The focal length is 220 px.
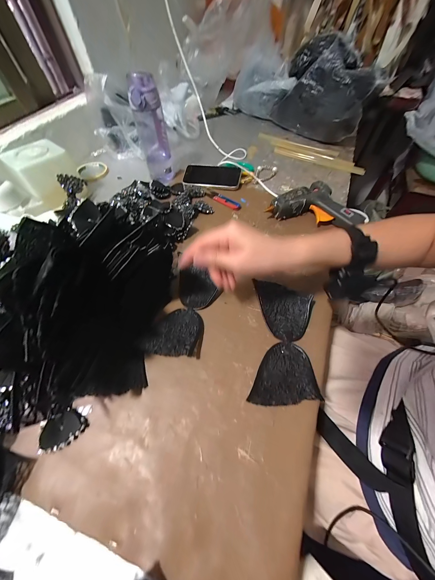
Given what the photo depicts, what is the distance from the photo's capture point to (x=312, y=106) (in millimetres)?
675

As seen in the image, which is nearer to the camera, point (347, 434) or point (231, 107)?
point (347, 434)

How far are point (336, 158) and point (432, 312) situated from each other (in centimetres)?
49.9

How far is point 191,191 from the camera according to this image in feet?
1.852

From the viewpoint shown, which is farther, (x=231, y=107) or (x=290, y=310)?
(x=231, y=107)

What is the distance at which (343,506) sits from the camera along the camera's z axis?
13.55 inches

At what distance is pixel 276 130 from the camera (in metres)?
0.797

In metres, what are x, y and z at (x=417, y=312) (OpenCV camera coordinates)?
(0.931, 0.103, 1.009)

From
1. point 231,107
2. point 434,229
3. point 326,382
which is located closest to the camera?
point 434,229

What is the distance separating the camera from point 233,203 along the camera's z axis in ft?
1.798

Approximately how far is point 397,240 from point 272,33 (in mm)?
1292

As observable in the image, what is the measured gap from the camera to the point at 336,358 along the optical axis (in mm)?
430

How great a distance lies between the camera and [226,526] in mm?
240

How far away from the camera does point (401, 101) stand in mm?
820

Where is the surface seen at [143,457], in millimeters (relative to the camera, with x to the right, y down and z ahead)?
(-95, 215, 279)

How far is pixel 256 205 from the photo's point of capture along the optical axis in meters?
0.547

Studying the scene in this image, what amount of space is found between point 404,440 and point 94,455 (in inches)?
16.00

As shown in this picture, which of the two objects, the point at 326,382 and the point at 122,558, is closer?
the point at 122,558

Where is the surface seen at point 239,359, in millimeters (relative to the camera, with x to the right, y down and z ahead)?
(35, 109, 341)

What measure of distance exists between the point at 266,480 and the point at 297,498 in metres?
0.038

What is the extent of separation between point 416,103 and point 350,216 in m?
0.804

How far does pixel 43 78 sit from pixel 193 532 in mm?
1036

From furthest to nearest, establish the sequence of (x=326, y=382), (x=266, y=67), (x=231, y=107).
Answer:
(x=231, y=107)
(x=266, y=67)
(x=326, y=382)
